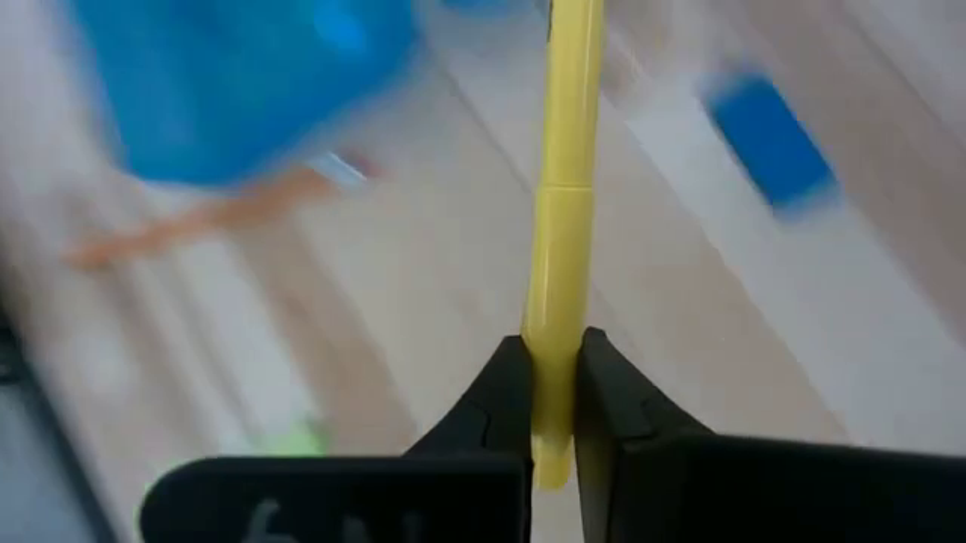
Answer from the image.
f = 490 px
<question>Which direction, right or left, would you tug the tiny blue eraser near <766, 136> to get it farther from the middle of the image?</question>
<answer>right</answer>
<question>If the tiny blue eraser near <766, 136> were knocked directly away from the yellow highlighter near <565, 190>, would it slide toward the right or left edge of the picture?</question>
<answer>right</answer>
